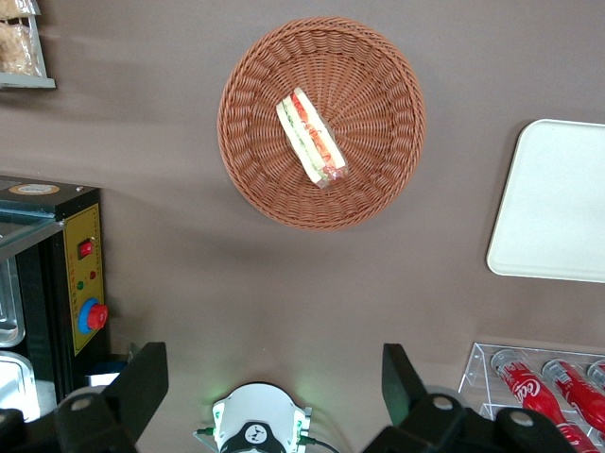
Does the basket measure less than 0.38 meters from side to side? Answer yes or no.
Yes.
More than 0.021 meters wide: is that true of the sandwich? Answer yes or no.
Yes.
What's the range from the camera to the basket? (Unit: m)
0.568 meters.
